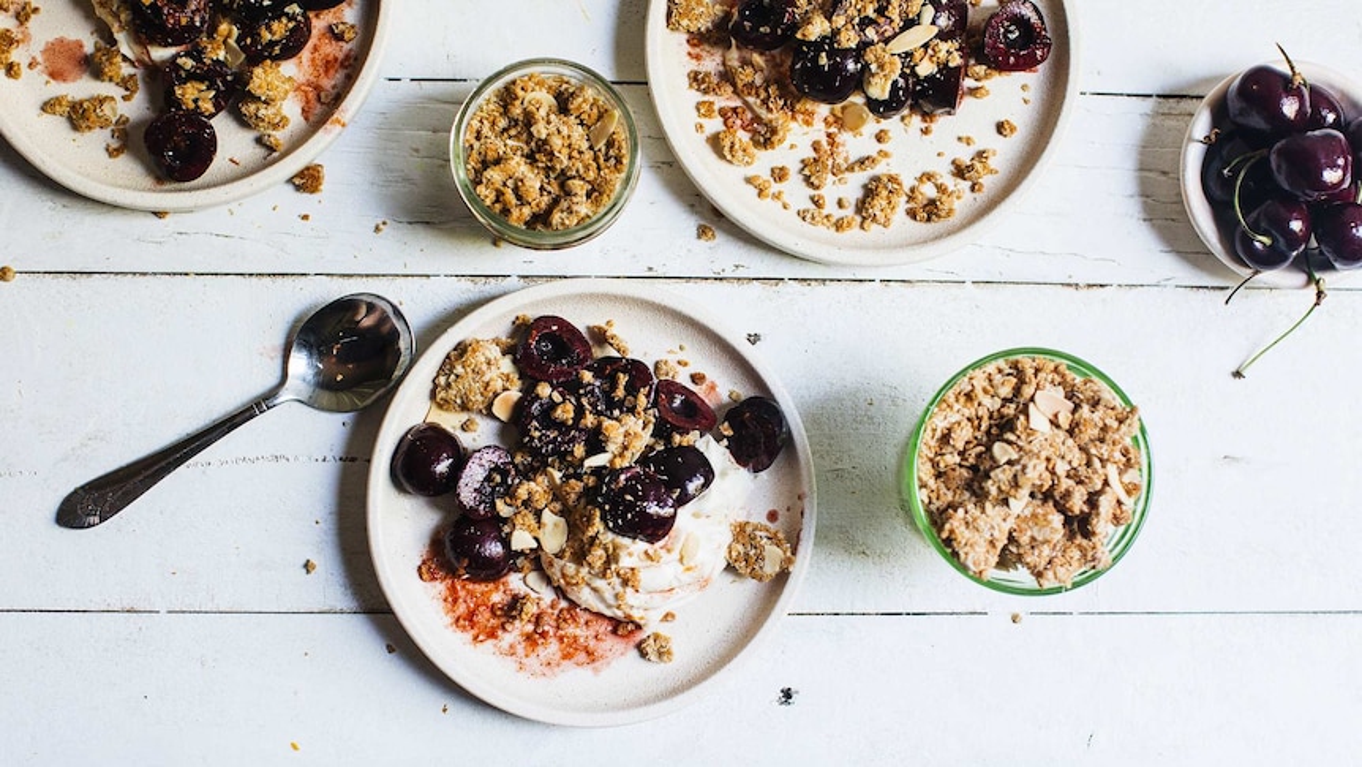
Input: In the real world, how long is the metal spoon? Roughly is fine. Don't use digits.
Output: fifteen centimetres
Input: Let me know whether the white dessert plate at pixel 694,622 exceeds 6.9 centimetres in width. (yes/no)
Output: yes
Input: Tell me if the green rimmed glass bowl at pixel 1019,573 is wider than 20 centimetres. (yes/no)
Output: no
Input: Width across the glass bowl of crumble at pixel 1029,472, please. Roughly is fine. Don't use digits.
Output: nine centimetres
Input: Looking at the picture, what's the actual width of the jar of crumble at pixel 544,154? Roughly is fine. Don't use digits.
Output: seven centimetres
Input: Give me the range from the camera to the glass bowl of crumble at pixel 1029,472. Roughly is fine. Don't use digits.
Output: fifty-three centimetres
